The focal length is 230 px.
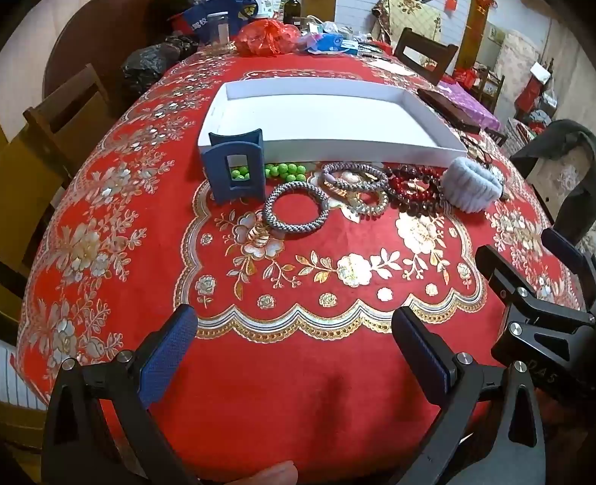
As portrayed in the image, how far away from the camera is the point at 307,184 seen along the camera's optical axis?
0.710 feet

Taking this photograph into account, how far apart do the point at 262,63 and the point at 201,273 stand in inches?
23.74

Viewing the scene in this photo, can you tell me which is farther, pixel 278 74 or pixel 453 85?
pixel 453 85

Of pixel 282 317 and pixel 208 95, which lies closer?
pixel 282 317

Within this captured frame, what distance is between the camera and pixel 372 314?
160 mm

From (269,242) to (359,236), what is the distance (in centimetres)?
7.6

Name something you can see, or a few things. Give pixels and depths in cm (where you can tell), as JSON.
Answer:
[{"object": "white tray", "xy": [335, 148], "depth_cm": 23.0}, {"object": "blue stand", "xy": [236, 167], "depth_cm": 23.9}, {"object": "grey beaded bangle", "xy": [296, 207]}]

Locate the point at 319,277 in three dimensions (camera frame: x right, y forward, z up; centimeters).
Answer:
(1.6, 17.5, -2.6)

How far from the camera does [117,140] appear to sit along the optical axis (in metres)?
0.294

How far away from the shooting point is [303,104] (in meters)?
0.327

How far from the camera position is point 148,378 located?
60 mm

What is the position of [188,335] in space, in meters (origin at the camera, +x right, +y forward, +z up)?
(-0.054, 0.101, -0.046)

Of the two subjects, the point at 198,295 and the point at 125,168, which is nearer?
the point at 198,295

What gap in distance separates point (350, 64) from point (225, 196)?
61.5 cm

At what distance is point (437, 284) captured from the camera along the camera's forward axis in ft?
0.568

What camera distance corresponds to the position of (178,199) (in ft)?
0.700

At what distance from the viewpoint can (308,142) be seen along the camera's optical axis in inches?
8.63

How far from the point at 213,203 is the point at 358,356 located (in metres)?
0.182
